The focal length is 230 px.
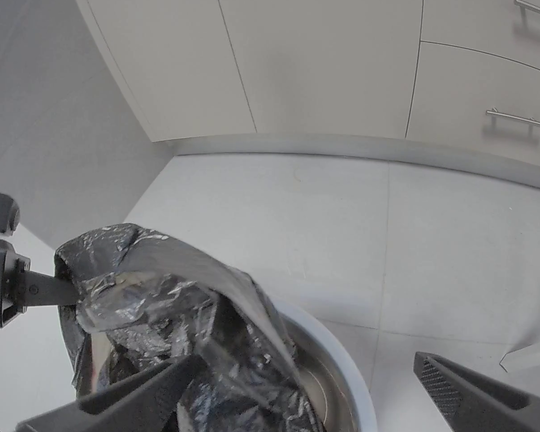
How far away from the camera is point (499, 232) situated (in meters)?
0.383

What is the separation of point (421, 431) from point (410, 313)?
0.203 metres

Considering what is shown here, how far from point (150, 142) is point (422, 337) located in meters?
0.956

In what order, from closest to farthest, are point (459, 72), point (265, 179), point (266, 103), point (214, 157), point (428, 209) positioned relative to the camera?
point (459, 72)
point (428, 209)
point (266, 103)
point (265, 179)
point (214, 157)

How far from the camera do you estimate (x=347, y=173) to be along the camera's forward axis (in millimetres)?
606

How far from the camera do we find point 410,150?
0.552m

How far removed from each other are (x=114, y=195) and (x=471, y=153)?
1033 millimetres

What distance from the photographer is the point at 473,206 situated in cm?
44.2

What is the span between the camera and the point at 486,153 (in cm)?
44.1

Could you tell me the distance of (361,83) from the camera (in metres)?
0.427

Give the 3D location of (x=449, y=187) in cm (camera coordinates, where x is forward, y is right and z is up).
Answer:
(49.5, 46.0, 8.4)

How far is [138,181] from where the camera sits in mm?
754

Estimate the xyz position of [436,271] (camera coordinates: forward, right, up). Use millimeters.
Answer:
(377, 326, -104)

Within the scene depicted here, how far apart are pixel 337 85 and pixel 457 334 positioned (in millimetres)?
542

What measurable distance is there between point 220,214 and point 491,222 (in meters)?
0.685

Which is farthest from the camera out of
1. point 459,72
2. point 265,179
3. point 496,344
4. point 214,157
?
point 214,157

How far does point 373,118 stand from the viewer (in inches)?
18.71

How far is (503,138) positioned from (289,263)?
0.564m

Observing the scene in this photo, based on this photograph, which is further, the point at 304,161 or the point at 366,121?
the point at 304,161

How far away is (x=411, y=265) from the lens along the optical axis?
400 millimetres

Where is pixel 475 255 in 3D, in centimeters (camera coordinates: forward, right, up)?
(37.0, 43.1, -7.3)

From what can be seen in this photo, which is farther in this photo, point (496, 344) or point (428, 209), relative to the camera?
point (428, 209)
